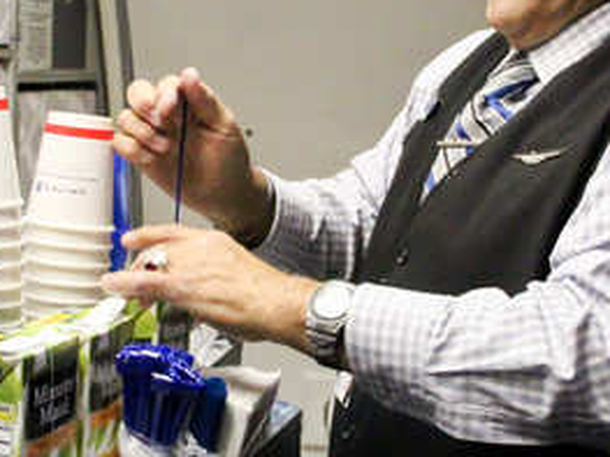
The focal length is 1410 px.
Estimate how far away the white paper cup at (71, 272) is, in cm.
168.0
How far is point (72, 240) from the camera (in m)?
1.679
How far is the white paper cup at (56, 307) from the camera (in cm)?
168.4
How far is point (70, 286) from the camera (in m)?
1.680
